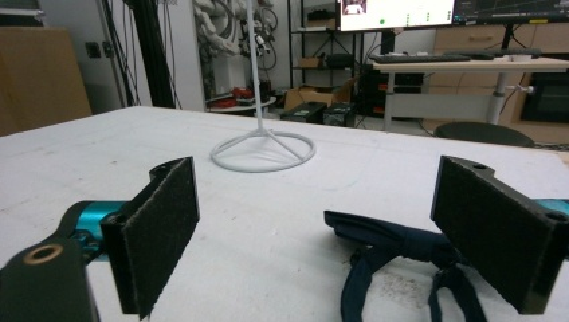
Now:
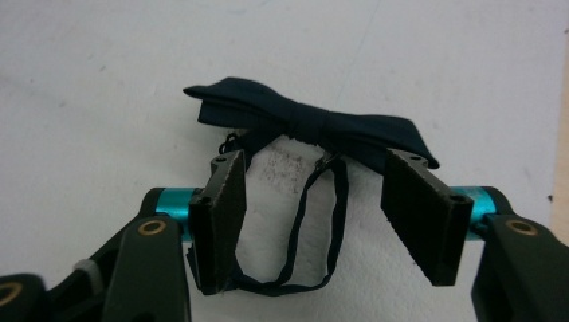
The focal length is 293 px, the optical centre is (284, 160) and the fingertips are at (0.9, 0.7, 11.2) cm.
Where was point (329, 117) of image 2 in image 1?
[437, 236]
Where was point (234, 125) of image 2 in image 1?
[361, 240]
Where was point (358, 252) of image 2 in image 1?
out of view
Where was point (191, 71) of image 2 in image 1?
[303, 221]
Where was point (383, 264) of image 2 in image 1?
out of view
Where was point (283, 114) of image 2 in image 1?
[399, 232]
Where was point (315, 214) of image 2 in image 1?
out of view
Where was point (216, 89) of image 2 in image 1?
[345, 213]
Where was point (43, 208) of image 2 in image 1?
[182, 312]
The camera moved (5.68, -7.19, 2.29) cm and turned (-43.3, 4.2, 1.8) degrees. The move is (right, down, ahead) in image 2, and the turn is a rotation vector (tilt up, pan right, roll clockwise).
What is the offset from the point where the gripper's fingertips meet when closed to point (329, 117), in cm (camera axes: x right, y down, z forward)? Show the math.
Same point in image 1: (437, 236)
Lens distortion: small
Without the rotation = (437, 236) rotated by (43.3, -4.2, -1.8) degrees = (423, -5)
Disparity in y = -5 - 117 = -122 px
Pixels from centre = -5 - 160 = -165 px
Depth = (focal length · move down - pixels from centre · move ahead) / disparity = (293 · (-7.19) - (-165) · 2.29) / (-122) = (-2106.67 - (-377.85)) / (-122) = -1728.82 / (-122) = 14.2 cm
Right of the camera = (x - centre x) · depth / focal length = (329 - 284) · 14.2 / 293 = 2.2 cm
Down from the camera = (y - centre y) · depth / focal length = (117 - 160) · 14.2 / 293 = -2.1 cm
From the fingertips = (right, down, depth) - fingertips = (2.2, -2.1, 14.2) - (0.9, 0.7, 11.2) = (1.3, -2.8, 3.0) cm
Between the fingers? no
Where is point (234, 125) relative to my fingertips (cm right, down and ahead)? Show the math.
Same point in image 1: (361, 240)
Lens distortion: small
Without the rotation = (361, 240) rotated by (43.3, -4.2, -1.8) degrees = (342, 2)
Disparity in y = 2 - 125 = -123 px
Pixels from centre = 2 - 160 = -158 px
Depth = (focal length · move down - pixels from centre · move ahead) / disparity = (293 · (-7.19) - (-158) · 2.29) / (-123) = (-2106.67 - (-361.82)) / (-123) = -1744.85 / (-123) = 14.2 cm
Right of the camera = (x - centre x) · depth / focal length = (234 - 284) · 14.2 / 293 = -2.4 cm
Down from the camera = (y - centre y) · depth / focal length = (125 - 160) · 14.2 / 293 = -1.7 cm
From the fingertips = (right, down, depth) - fingertips = (-2.4, -1.7, 14.2) - (0.9, 0.7, 11.2) = (-3.3, -2.4, 3.0) cm
Between the fingers? no
